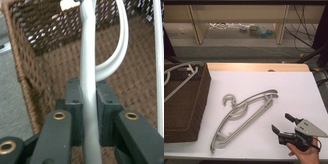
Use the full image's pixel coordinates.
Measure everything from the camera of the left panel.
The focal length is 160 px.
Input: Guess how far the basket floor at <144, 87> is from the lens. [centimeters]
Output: ~26.9cm
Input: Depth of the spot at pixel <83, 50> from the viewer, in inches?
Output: ~4.4in
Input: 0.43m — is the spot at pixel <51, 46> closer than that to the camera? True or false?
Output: true
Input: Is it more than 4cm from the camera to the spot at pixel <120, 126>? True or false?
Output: true
